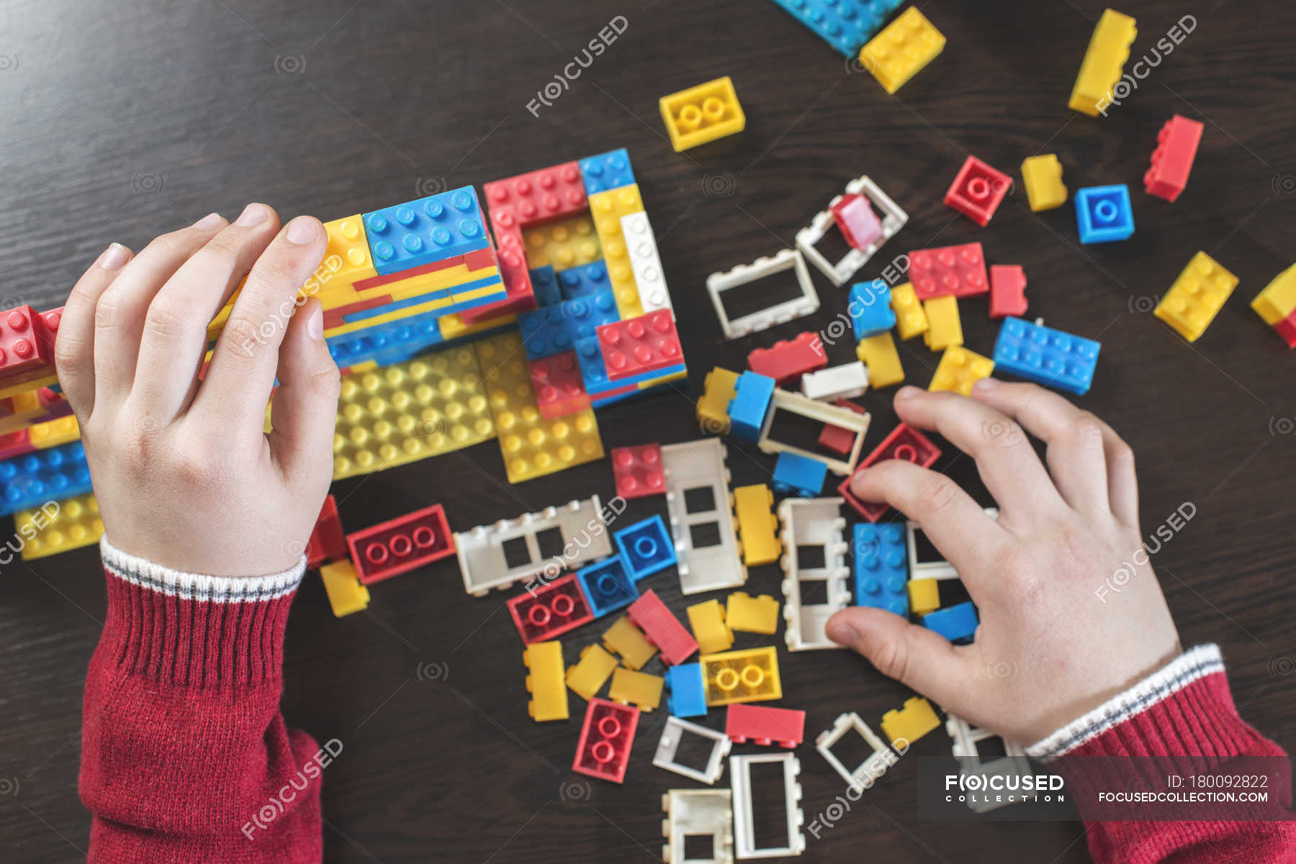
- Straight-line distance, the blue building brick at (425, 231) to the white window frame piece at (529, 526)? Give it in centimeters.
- About 10.9 cm
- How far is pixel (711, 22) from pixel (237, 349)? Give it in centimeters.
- About 20.9 cm
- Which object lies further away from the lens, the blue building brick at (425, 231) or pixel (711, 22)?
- Pixel (711, 22)
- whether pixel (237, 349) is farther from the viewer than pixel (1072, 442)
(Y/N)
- N
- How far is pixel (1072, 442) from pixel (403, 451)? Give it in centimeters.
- About 21.3 cm
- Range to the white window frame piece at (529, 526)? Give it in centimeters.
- About 37.0 cm
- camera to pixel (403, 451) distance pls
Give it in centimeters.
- About 37.2 cm
